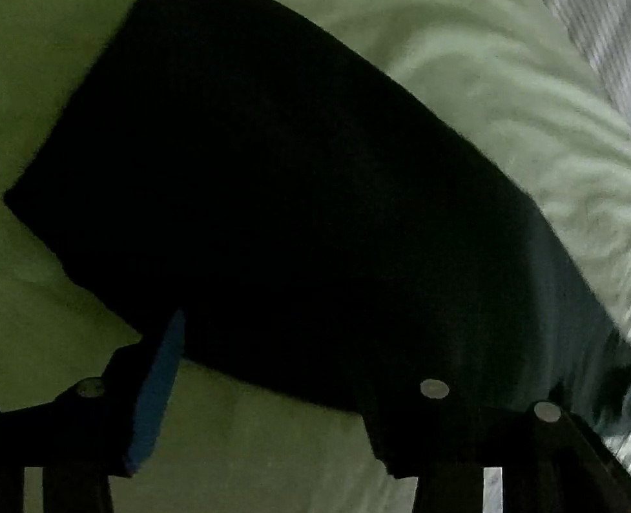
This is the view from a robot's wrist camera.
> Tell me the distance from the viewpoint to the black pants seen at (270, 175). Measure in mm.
about 168 mm
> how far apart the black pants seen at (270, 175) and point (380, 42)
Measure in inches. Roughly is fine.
about 5 in
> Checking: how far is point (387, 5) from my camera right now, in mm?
about 221 mm
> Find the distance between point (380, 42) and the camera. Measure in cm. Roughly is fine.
about 22 cm
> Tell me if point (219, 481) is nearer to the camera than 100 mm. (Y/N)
N
